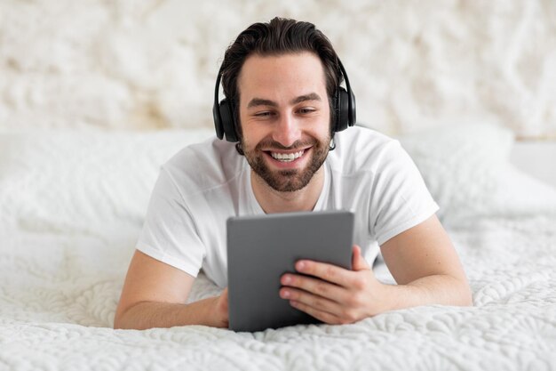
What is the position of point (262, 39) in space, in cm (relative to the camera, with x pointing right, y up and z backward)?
(-3, 28, -121)

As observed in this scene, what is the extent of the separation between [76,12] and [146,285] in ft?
4.63

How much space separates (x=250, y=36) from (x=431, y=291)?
597 mm

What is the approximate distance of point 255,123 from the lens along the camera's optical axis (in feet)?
3.95

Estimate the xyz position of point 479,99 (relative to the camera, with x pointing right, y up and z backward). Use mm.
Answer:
(801, 343, -2480)

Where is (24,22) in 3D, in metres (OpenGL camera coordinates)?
(-0.90, 0.58, -2.21)

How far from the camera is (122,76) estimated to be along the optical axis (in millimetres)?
2291

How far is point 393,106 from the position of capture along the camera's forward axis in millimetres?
2459

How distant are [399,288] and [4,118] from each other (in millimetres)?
1764

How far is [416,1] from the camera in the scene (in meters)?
2.41

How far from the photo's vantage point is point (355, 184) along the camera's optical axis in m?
1.31

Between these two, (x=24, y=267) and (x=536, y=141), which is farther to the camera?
(x=536, y=141)

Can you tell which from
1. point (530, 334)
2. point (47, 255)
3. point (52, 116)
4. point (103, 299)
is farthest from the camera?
point (52, 116)

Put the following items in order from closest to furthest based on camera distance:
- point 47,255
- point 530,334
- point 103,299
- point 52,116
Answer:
point 530,334 → point 103,299 → point 47,255 → point 52,116

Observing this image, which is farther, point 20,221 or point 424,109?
point 424,109

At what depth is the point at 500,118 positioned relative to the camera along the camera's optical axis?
8.21 feet

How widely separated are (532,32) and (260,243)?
2.03 m

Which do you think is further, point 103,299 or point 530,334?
point 103,299

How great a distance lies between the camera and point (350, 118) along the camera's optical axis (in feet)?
4.06

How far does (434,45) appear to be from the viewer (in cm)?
244

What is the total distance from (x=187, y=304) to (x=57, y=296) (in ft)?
1.37

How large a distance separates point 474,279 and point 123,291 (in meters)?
0.72

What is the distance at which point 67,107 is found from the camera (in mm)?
2279
